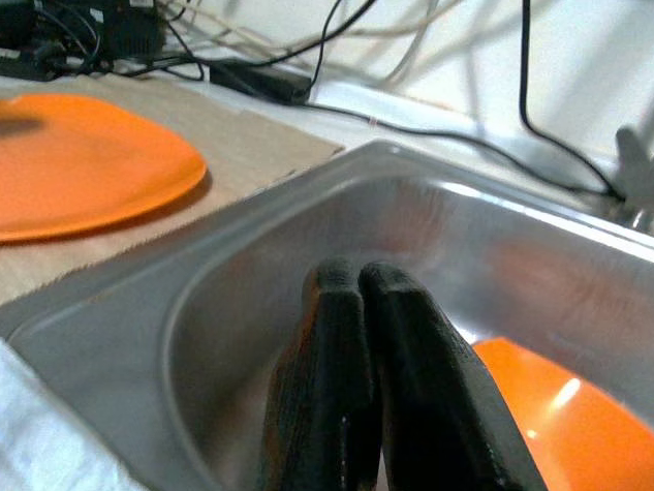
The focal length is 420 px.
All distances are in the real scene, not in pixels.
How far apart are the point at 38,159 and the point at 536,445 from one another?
46.6 cm

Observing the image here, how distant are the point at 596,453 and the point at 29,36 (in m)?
0.726

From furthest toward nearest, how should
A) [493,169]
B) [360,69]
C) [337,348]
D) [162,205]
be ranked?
1. [360,69]
2. [493,169]
3. [162,205]
4. [337,348]

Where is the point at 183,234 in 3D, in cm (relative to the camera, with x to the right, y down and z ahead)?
(-9.0, -0.7, 25.9)

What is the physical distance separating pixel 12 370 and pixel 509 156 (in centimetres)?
47.3

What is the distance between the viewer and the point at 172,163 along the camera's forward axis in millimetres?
321

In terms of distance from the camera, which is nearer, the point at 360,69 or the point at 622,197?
the point at 622,197

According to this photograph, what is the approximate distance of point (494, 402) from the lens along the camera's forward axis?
0.061 m

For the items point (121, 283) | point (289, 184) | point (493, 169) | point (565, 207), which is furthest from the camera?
point (493, 169)

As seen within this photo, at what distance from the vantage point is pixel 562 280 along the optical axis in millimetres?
394

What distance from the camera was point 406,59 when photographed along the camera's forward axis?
49.4 centimetres

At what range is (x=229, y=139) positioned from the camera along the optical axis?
1.333 feet

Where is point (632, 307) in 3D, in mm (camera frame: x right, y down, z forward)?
(276, 56, 370)

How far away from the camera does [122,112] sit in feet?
1.229

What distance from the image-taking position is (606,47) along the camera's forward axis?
39.1 cm

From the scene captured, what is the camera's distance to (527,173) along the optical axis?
0.454 metres

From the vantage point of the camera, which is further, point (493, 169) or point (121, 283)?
point (493, 169)

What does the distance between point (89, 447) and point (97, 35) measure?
20.26 inches

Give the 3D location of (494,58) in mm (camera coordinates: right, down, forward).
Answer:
(183, -205, 446)

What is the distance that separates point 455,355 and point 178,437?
0.439 feet

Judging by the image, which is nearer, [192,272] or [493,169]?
[192,272]

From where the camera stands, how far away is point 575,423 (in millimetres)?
362

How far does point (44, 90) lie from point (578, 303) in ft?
1.959
